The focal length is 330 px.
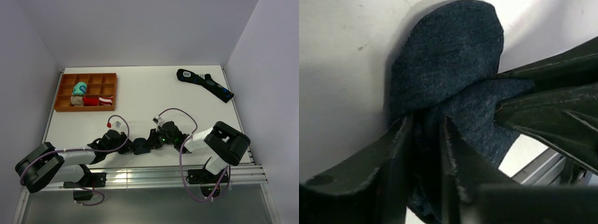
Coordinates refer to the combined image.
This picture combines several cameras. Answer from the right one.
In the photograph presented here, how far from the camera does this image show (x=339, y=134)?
0.430ft

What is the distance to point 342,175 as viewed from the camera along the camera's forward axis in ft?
0.259

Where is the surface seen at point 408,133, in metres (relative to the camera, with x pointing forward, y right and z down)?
(0.125, -0.015, 0.008)

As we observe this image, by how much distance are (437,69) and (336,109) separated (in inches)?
1.88

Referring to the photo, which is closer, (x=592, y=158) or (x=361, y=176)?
(x=361, y=176)

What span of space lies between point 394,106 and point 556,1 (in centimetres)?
16.2

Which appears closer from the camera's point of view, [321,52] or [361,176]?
[361,176]

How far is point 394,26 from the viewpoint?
5.18 inches

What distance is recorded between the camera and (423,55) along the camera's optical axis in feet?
0.441

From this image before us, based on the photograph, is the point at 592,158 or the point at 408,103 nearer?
the point at 408,103

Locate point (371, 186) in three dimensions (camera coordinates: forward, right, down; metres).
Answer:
(0.069, -0.016, 0.015)

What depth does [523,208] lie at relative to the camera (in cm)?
3.3

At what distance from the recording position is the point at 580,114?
0.541 ft

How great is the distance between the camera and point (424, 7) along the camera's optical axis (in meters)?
0.140

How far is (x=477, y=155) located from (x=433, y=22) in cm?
6.3

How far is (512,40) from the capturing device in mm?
207

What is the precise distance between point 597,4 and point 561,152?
0.624ft
